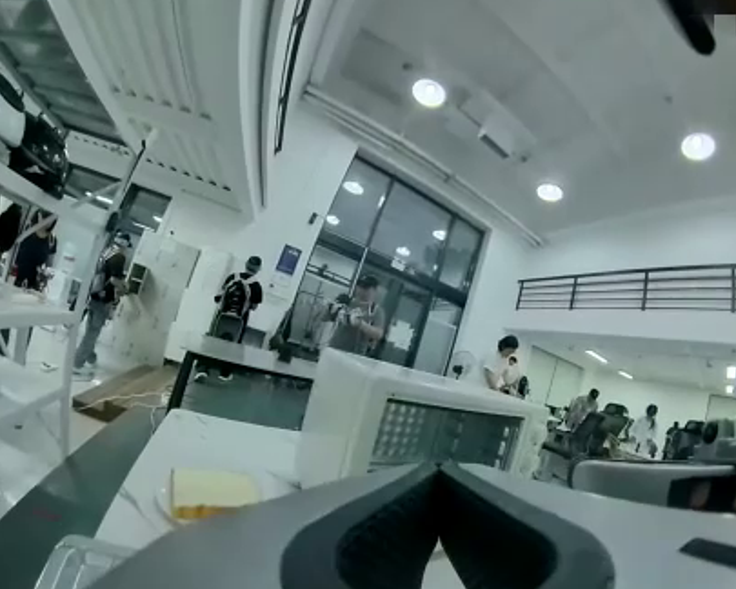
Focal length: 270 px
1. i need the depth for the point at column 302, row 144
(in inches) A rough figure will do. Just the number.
175
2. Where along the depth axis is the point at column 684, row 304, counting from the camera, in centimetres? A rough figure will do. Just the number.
241
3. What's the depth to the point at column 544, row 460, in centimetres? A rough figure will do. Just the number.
238
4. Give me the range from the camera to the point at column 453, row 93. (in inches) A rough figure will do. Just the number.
144
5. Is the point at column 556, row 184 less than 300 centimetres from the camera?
No.
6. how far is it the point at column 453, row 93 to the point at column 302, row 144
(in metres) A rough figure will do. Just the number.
2.50
